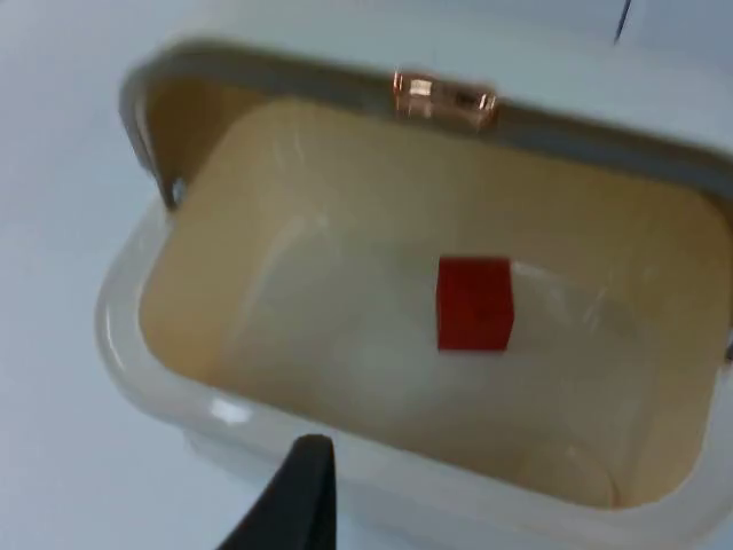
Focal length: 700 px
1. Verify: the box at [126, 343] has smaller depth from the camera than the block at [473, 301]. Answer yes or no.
Yes.
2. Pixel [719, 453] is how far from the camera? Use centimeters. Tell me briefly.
About 33.0 cm.
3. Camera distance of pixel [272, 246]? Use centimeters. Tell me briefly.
54.8 cm from the camera.
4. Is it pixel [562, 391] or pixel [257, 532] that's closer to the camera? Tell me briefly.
Pixel [257, 532], by the look of it.
